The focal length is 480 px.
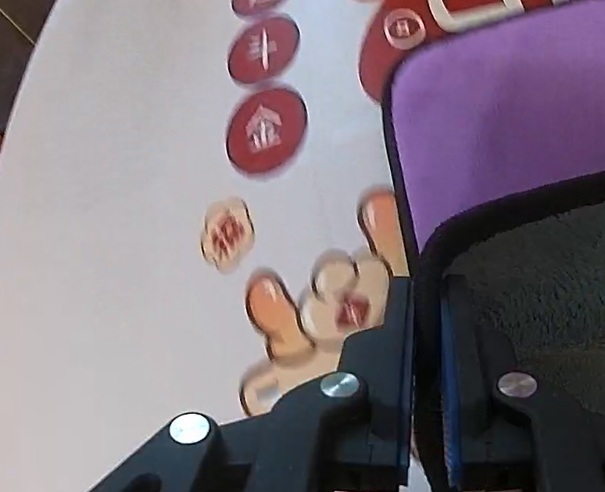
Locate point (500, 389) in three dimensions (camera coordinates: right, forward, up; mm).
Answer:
(32, 73, -25)

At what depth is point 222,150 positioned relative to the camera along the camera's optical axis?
29.9 centimetres

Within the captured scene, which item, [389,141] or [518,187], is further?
[389,141]

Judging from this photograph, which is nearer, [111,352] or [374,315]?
[374,315]

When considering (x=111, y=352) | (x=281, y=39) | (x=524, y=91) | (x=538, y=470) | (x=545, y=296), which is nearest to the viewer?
(x=538, y=470)

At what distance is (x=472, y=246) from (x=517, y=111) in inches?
5.65

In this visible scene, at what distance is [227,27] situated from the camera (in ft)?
1.113

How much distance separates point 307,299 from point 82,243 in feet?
0.603

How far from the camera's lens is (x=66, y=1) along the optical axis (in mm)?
478

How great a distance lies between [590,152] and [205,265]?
0.219 m

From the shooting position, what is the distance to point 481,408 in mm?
72

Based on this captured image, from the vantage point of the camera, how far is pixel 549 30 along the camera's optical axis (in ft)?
0.758

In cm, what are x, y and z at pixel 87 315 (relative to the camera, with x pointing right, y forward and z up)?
(-14.8, 30.4, -5.1)

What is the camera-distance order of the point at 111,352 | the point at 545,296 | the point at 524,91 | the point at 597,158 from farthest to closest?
the point at 111,352 → the point at 524,91 → the point at 597,158 → the point at 545,296

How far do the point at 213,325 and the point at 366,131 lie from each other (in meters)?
0.138

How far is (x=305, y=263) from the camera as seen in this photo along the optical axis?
253mm

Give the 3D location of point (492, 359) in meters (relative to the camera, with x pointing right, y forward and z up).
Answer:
(0.034, 0.082, -0.022)

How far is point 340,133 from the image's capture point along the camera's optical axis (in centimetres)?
26.9

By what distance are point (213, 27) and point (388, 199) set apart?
0.210 meters

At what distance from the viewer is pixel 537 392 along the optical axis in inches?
2.81

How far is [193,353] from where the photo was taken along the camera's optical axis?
0.264 m

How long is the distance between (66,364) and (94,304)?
0.050m

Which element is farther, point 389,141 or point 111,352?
point 111,352
